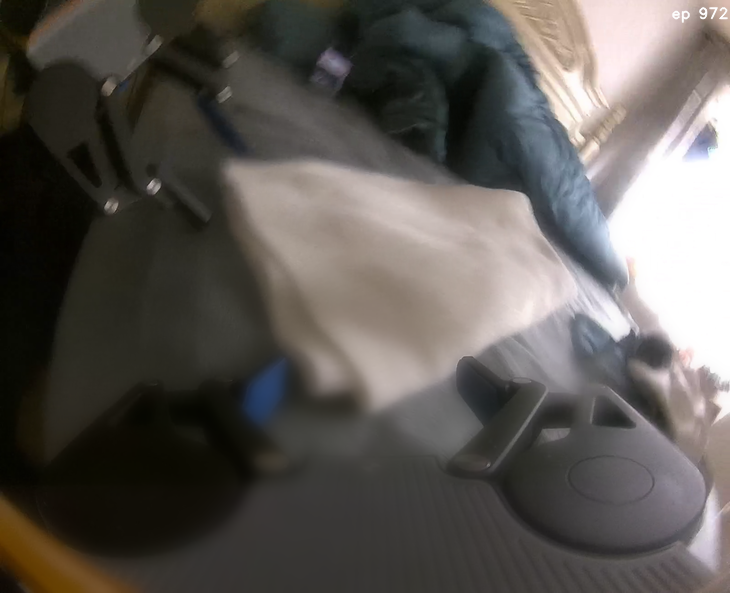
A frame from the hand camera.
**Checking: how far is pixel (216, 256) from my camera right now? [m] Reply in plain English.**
That's 0.200 m.

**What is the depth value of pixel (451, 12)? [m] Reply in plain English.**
I'd estimate 0.652 m.

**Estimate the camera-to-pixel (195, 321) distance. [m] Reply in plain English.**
The camera is 0.164 m from pixel (195, 321).

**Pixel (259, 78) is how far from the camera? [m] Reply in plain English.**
Around 0.456 m.

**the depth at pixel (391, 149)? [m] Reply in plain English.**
It's about 0.578 m away.

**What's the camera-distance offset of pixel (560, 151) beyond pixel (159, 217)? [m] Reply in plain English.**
0.608 m behind.

